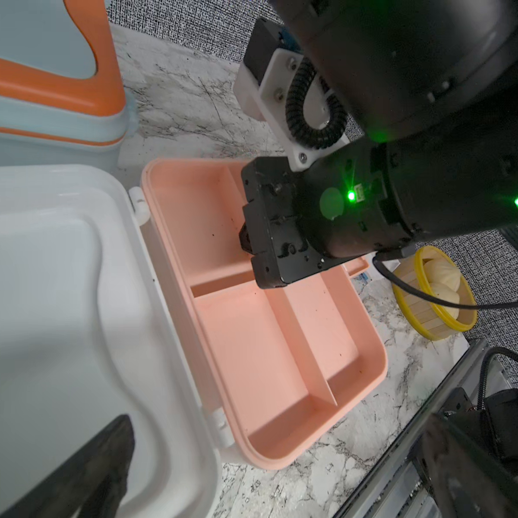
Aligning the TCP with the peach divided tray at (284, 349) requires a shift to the right.
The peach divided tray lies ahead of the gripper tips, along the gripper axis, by 13.8 cm.
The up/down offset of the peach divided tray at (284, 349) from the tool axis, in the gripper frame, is 9.4 cm down.
